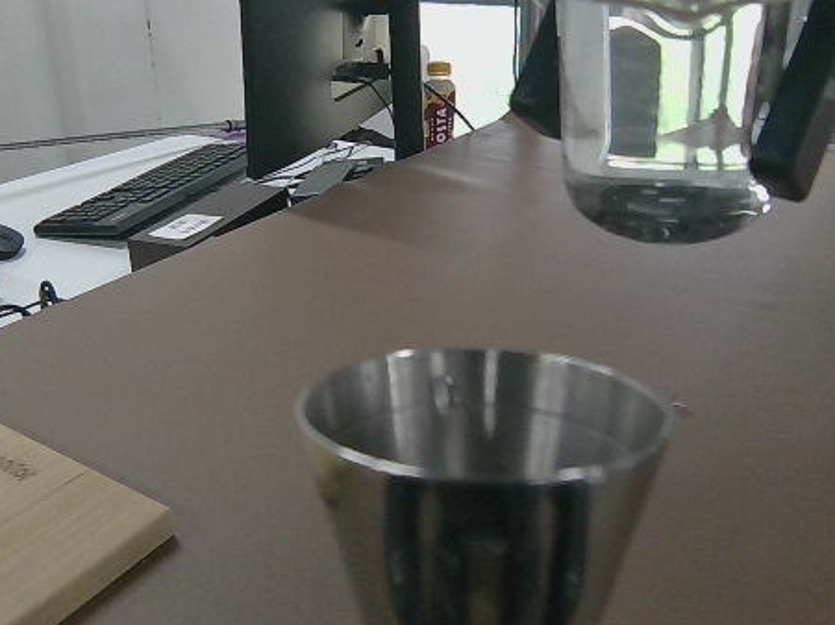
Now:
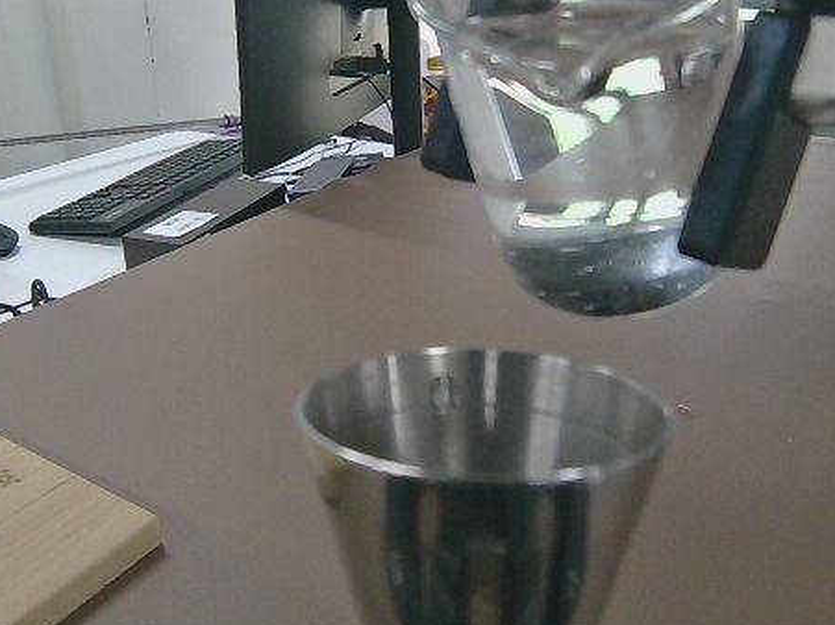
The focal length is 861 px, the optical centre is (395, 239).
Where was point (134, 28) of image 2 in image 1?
[135, 33]
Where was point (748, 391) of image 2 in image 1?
[742, 389]
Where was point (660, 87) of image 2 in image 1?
moved
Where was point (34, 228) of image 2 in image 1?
[39, 230]
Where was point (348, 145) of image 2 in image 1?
[350, 149]
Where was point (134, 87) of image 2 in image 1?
[135, 91]
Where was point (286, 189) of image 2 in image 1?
[288, 193]
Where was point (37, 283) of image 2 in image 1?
[46, 285]
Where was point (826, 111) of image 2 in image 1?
moved
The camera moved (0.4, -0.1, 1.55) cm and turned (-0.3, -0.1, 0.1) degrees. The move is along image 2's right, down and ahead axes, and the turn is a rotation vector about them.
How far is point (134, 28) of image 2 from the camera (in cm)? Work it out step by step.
Match in image 1: (135, 33)
Lens distortion: small
With the camera's turn undone = (135, 33) rotated by (0.3, 0.1, -0.1) degrees = (136, 29)
Parallax in x = 136 − 134 = 2 px, too small to triangulate
Estimated depth ≈ 230.5 cm
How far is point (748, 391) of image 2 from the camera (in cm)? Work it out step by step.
Match in image 1: (742, 389)
Lens distortion: small
With the camera's turn undone = (742, 389) rotated by (0.3, 0.1, -0.1) degrees = (744, 384)
Parallax in y = 384 − 391 = -7 px, too small to triangulate
Estimated depth ≈ 55.3 cm
